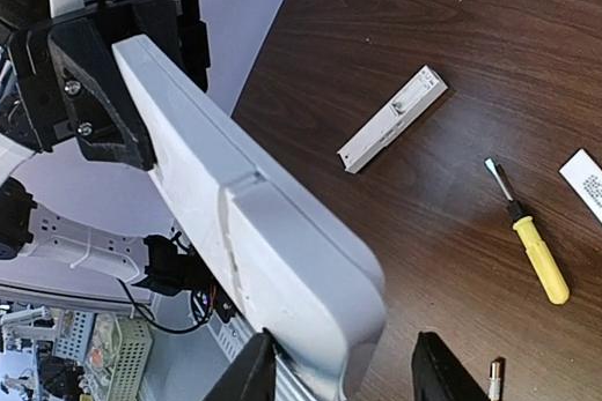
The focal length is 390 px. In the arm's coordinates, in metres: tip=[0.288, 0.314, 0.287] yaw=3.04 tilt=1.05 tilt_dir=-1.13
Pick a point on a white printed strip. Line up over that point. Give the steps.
White printed strip: at (589, 180)
Spot straight below the gripper: (345, 352)
Error right in the picture ≈ 0.039 m
Error up in the picture ≈ 0.096 m
Picture right, in the arm's axes = (cos(yaw), sin(yaw)) = (cos(3.04), sin(3.04)) = (-0.995, 0.101)
Picture up, in the arm's axes = (-sin(yaw), cos(yaw)) = (-0.101, -0.995)
Move = error right * picture right + error up * picture up = 0.039 * (-0.995, 0.101) + 0.096 * (-0.101, -0.995) = (-0.049, -0.092) m
New position = tip + move = (0.288, 0.314) + (-0.049, -0.092) = (0.239, 0.222) m
Distance to move = sqrt((-0.049)^2 + (-0.092)^2) = 0.104 m
Already lined up (within 0.02 m)? 0.104 >= 0.02, so no
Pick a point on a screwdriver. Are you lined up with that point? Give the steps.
Screwdriver: at (537, 252)
Spot straight below the gripper: (345, 352)
Error right in the picture ≈ -0.016 m, ignoring height (the point only appears right of the landing spot because of the viewpoint)
Error up in the picture ≈ 0.046 m
Picture right, in the arm's axes = (cos(yaw), sin(yaw)) = (cos(3.04), sin(3.04)) = (-0.995, 0.101)
Picture up, in the arm's axes = (-sin(yaw), cos(yaw)) = (-0.101, -0.995)
Move = error right * picture right + error up * picture up = -0.016 * (-0.995, 0.101) + 0.046 * (-0.101, -0.995) = (0.011, -0.047) m
New position = tip + move = (0.288, 0.314) + (0.011, -0.047) = (0.299, 0.267) m
Distance to move = sqrt(0.011^2 + (-0.047)^2) = 0.048 m
Lined up (within 0.02 m)? 0.048 >= 0.02, so no
